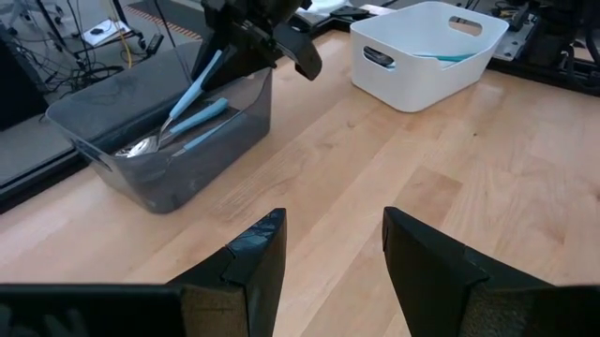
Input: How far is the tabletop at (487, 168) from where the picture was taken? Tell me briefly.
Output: Around 0.332m.
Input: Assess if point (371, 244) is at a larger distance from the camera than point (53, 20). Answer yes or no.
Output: No
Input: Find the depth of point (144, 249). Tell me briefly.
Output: 0.265m, roughly.
